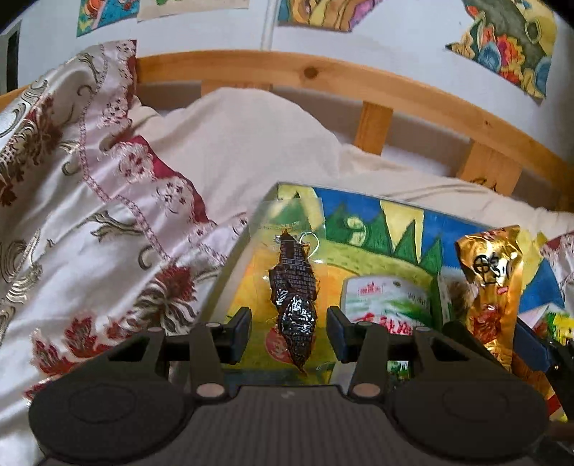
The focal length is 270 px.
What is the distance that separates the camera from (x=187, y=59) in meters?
0.338

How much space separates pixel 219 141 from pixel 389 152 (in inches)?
10.34

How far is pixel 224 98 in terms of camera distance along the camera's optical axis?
1.028 ft

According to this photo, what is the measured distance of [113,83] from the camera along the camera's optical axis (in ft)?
0.904

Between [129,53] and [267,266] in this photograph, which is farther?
[129,53]

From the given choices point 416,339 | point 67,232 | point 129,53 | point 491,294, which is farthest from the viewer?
point 129,53

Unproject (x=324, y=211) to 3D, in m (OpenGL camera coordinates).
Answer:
(0.039, 0.041, -0.291)

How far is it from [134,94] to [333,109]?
329 mm

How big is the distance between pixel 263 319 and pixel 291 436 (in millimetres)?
164

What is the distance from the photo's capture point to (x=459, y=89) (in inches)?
12.88

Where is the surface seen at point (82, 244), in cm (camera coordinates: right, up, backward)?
(-17.9, 0.4, -17.8)

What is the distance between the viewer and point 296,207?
0.295 meters

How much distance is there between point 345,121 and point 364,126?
3.0 centimetres

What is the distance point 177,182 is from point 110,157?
88 mm

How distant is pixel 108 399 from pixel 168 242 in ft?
0.717

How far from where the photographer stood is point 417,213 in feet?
0.923

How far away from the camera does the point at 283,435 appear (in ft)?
0.147

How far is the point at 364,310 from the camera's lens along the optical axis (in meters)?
0.204

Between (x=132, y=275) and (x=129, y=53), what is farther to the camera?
(x=129, y=53)

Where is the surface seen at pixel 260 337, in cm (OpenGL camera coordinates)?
(-2.1, -6.7, -19.4)

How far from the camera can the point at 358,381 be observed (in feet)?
0.209

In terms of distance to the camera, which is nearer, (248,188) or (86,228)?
(86,228)

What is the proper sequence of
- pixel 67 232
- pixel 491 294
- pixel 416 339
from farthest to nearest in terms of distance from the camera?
pixel 67 232 → pixel 491 294 → pixel 416 339
